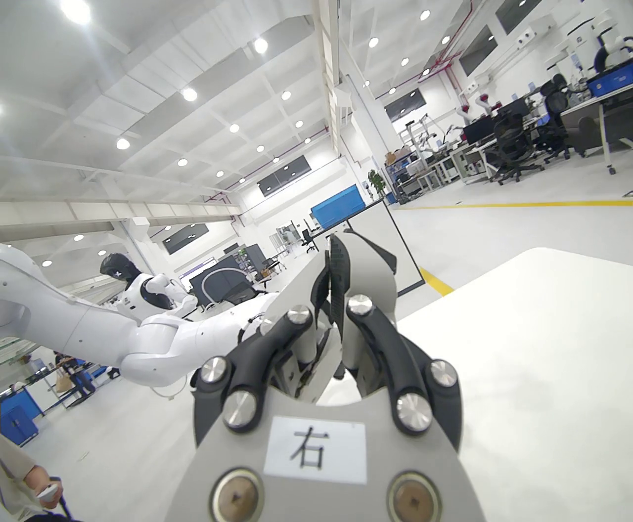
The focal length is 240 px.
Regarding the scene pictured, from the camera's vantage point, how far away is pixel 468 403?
0.290 meters

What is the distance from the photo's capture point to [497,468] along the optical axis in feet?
0.690

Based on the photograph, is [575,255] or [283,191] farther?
[283,191]

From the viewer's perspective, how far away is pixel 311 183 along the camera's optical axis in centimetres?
634.1

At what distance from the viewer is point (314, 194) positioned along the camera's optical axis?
636.6cm

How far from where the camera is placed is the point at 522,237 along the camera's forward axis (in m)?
1.943

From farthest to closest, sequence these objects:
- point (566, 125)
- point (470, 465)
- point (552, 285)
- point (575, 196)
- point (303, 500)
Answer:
point (566, 125), point (575, 196), point (552, 285), point (470, 465), point (303, 500)

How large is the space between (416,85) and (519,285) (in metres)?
7.919

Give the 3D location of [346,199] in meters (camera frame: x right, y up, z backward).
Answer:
(0.238, 0.443, -2.133)

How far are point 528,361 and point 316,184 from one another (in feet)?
20.848

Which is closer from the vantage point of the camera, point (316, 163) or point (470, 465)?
point (470, 465)

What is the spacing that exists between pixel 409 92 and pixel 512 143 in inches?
160.87

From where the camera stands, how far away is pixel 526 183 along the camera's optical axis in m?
3.099

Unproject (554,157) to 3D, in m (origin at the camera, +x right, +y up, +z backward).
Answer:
(3.633, 1.401, -3.423)

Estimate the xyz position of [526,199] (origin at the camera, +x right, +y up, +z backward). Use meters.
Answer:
(2.357, 0.556, -2.587)

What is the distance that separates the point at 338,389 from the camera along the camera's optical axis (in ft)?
1.513

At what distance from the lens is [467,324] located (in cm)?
42.0

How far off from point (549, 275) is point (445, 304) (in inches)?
7.45

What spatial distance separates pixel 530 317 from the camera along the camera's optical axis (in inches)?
13.73

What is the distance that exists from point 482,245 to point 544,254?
2.093 meters

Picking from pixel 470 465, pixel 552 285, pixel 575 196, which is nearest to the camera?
pixel 470 465

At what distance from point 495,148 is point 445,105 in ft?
12.038

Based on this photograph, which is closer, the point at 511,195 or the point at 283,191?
the point at 511,195
